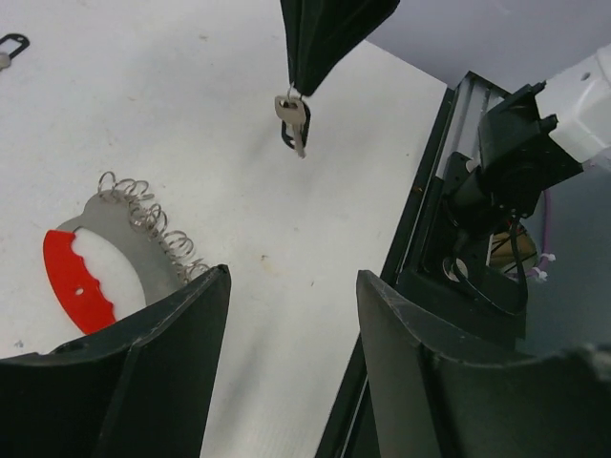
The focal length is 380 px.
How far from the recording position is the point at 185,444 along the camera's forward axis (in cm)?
10.0

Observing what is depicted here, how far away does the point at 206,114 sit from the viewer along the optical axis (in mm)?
409

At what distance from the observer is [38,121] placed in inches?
13.66

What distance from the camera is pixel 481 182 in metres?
0.368

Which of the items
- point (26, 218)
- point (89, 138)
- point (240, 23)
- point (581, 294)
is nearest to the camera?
point (26, 218)

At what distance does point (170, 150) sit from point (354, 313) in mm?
239

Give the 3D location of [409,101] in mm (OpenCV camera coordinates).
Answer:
(148, -185, 525)

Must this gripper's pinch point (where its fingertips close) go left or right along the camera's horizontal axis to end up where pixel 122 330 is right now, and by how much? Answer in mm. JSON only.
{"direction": "left", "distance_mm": 37}

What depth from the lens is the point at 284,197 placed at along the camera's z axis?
38.2 centimetres

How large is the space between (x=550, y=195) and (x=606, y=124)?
26.1cm

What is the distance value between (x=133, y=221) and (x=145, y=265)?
0.142 feet

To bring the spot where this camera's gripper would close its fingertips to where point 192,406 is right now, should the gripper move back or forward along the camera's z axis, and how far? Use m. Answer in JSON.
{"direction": "back", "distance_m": 0.044}

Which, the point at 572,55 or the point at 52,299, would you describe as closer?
the point at 52,299

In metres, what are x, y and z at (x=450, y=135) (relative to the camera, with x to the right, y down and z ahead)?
(0.202, -0.134, 0.516)

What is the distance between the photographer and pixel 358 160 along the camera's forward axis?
1.436ft

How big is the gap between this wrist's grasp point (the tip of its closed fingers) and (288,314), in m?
0.179

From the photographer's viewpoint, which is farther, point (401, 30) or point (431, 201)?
point (401, 30)

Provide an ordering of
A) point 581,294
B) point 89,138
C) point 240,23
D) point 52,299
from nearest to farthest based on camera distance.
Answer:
point 52,299
point 89,138
point 581,294
point 240,23

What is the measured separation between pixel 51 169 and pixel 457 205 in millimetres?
397

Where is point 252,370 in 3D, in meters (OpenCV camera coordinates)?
(-0.039, 0.106, 0.289)

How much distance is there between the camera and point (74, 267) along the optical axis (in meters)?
0.288

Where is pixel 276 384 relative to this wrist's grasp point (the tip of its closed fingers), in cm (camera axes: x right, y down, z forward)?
(-1.6, 9.9, 14.0)

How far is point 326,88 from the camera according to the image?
0.489 meters

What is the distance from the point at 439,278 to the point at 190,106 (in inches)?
12.60

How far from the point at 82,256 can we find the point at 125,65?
237 millimetres

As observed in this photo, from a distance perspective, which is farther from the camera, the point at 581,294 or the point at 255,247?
the point at 581,294

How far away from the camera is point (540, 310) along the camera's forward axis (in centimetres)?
40.2
